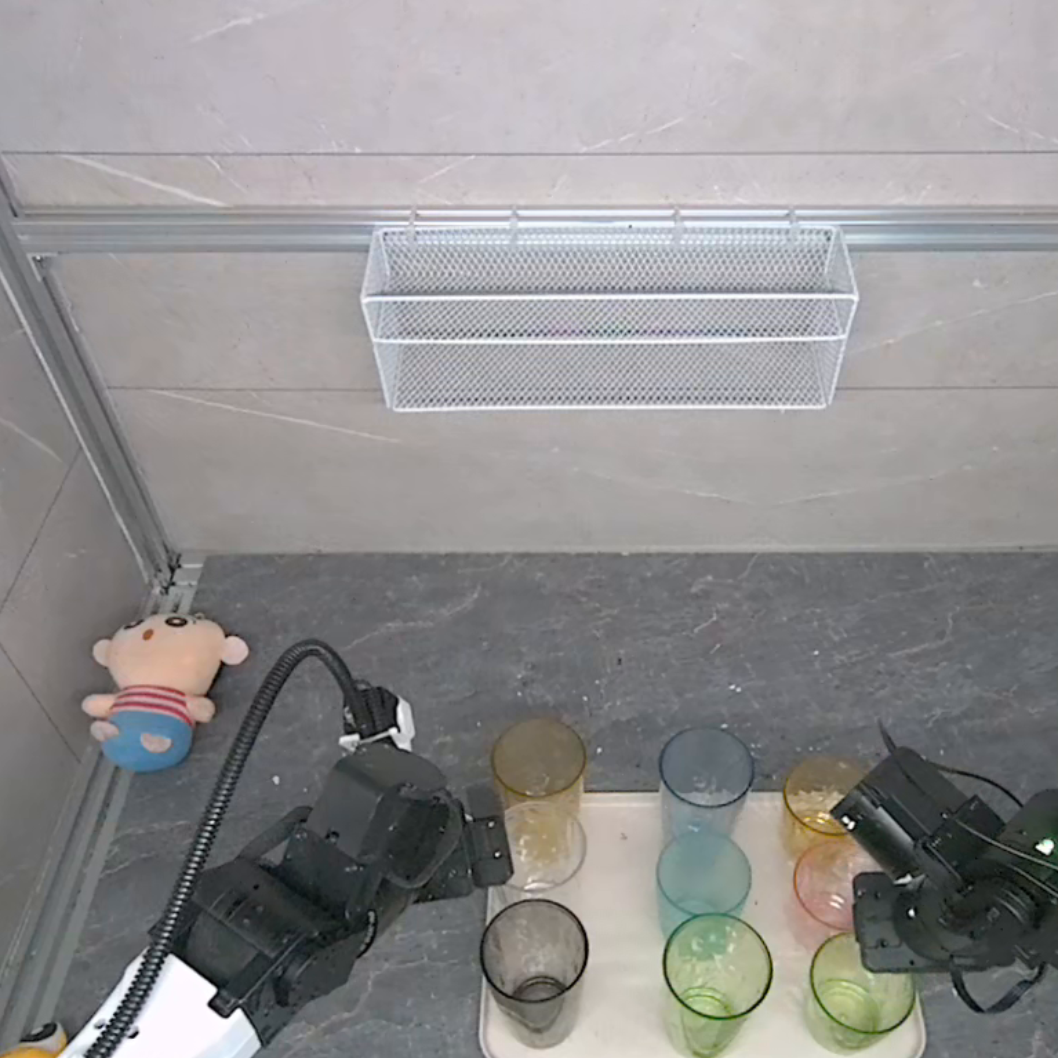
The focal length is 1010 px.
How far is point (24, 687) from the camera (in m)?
0.996
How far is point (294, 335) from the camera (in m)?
1.039
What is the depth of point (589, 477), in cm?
118.9
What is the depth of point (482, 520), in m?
1.240
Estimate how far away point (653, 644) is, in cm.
115.1
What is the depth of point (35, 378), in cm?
102.6
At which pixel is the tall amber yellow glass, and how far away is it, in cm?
(534, 759), 86.6 cm
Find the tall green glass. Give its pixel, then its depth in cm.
(723, 952), 76.1 cm
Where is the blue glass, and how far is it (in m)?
(706, 780), 0.941 m
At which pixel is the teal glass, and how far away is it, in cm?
(695, 873), 96.3 cm
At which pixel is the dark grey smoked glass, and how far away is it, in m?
(531, 973), 0.886 m
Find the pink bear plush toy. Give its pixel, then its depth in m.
(164, 668), 1.038 m
